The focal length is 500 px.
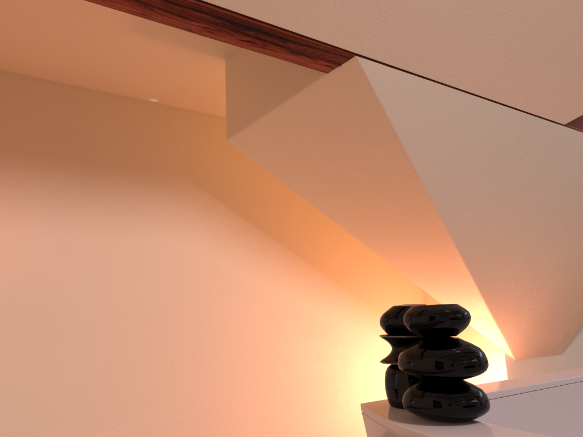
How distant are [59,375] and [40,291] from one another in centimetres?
36

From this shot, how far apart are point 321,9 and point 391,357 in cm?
87

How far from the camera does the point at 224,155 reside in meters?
2.67

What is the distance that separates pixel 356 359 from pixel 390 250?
91 cm

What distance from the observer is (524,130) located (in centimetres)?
190

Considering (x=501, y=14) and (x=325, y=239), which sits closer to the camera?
(x=501, y=14)

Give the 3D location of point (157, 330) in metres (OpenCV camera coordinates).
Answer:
(-0.61, 0.42, 2.32)

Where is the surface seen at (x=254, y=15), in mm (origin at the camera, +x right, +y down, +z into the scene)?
(-91, -545, 1232)

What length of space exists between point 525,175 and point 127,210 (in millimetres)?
1733

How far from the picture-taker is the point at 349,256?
303 centimetres

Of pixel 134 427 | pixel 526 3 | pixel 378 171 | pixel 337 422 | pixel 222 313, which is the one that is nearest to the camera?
pixel 526 3

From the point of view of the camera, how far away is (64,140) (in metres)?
2.23

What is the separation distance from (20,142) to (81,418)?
1184 millimetres

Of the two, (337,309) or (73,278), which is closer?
(73,278)

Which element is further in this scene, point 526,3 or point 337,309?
point 337,309

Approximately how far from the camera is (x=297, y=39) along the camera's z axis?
133cm

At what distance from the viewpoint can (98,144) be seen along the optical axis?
2314 mm

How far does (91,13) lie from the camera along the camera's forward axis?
1792 mm

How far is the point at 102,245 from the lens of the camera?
2.24 metres

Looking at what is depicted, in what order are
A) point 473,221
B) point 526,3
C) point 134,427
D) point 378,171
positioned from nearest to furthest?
point 526,3 → point 378,171 → point 473,221 → point 134,427

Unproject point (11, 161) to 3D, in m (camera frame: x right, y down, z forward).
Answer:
(-1.16, -0.32, 2.10)

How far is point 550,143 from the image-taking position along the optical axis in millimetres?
2020

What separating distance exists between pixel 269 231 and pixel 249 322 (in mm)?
501
